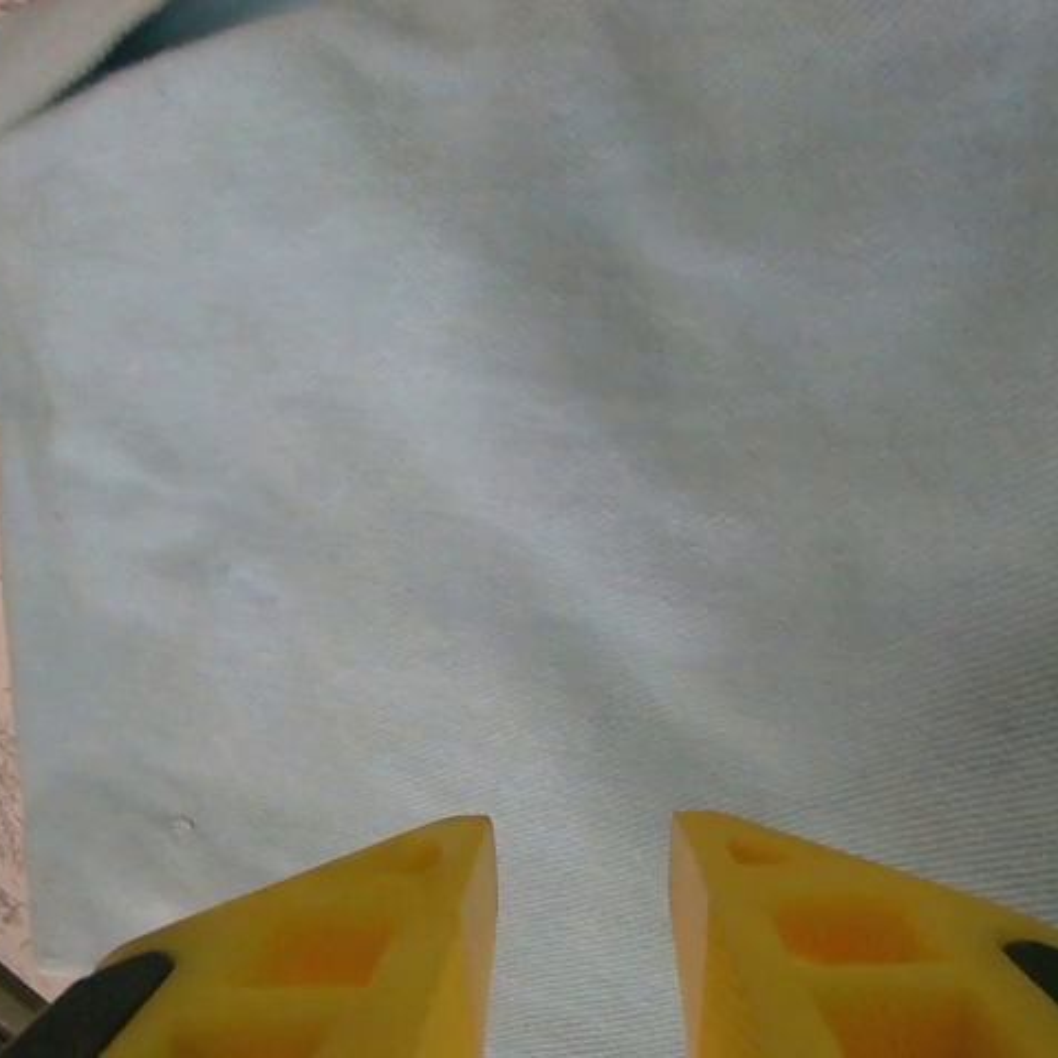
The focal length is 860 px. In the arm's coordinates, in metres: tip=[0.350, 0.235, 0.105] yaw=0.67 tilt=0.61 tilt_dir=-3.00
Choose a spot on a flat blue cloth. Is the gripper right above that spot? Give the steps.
Flat blue cloth: at (633, 441)
Spot straight below the gripper: (767, 691)
Gap right in the image ≈ -0.025 m
Gap up in the image ≈ 0.041 m
Image right, in the arm's axes = (cos(yaw), sin(yaw)) = (cos(0.67), sin(0.67)) = (0.784, 0.621)
Image up, in the arm's axes = (-sin(yaw), cos(yaw)) = (-0.621, 0.784)
Move = gap right × image right + gap up × image up = -0.025 × (0.784, 0.621) + 0.041 × (-0.621, 0.784) = (-0.045, 0.017) m
Target = tip + move = (0.350, 0.235) + (-0.045, 0.017) = (0.305, 0.252) m
Length of the move = √((-0.045)² + 0.017²) = 0.048 m
Lined up (within 0.02 m)? 0.048 ≥ 0.02, so no
